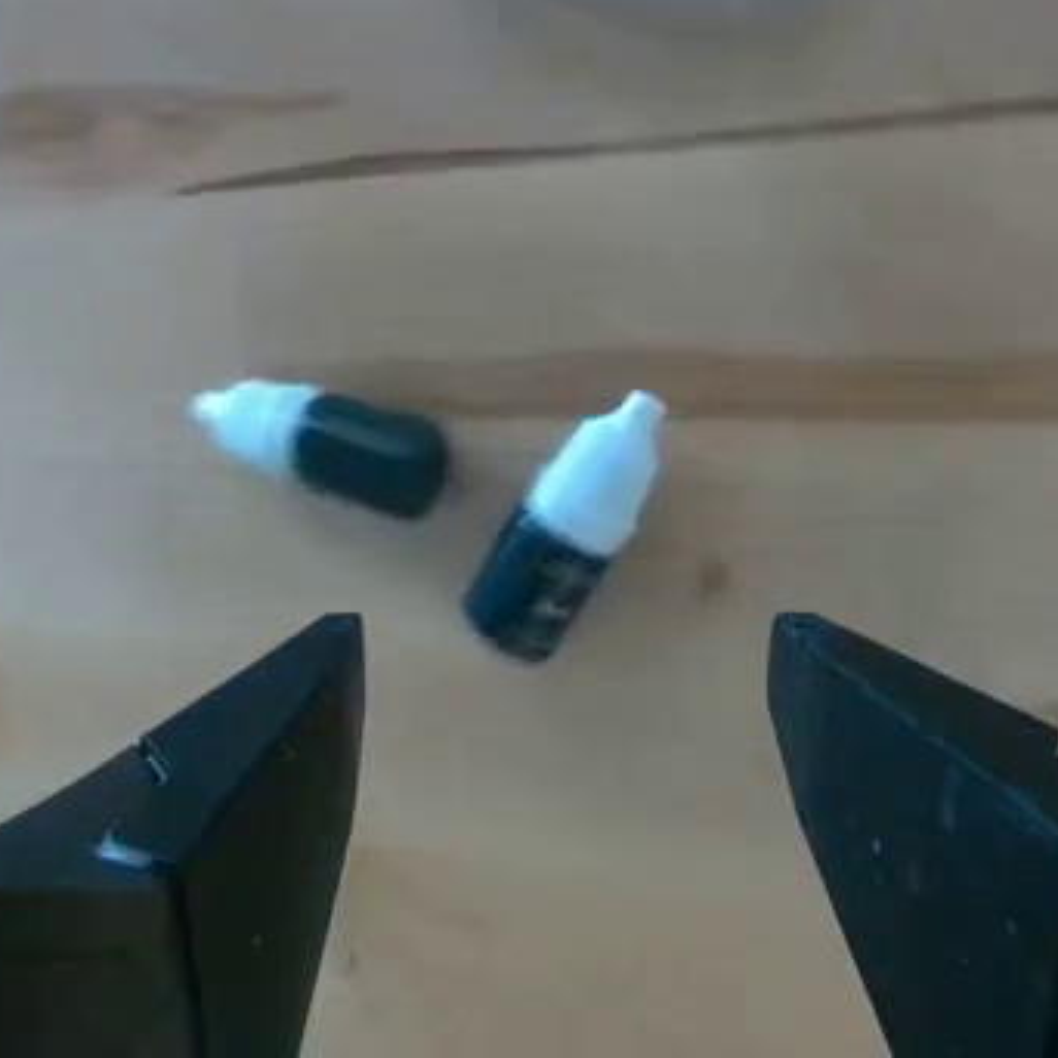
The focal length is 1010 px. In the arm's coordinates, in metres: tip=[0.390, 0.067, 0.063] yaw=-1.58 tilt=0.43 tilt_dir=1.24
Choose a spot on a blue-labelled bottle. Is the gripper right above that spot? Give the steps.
Blue-labelled bottle: at (564, 536)
Spot straight below the gripper: (722, 525)
Offset right in the image ≈ -0.021 m
Offset up in the image ≈ 0.001 m
Image right, in the arm's axes = (cos(yaw), sin(yaw)) = (cos(-1.58), sin(-1.58)) = (-0.009, -1.000)
Image up, in the arm's axes = (-sin(yaw), cos(yaw)) = (1.000, -0.009)
Move = offset right * image right + offset up * image up = -0.021 * (-0.009, -1.000) + 0.001 * (1.000, -0.009) = (0.001, 0.021) m
Goal = tip + move = (0.390, 0.067) + (0.001, 0.021) = (0.391, 0.088) m
Length of the move = sqrt(0.001^2 + 0.021^2) = 0.021 m
Lined up (within 0.02 m)? 0.021 >= 0.02, so no
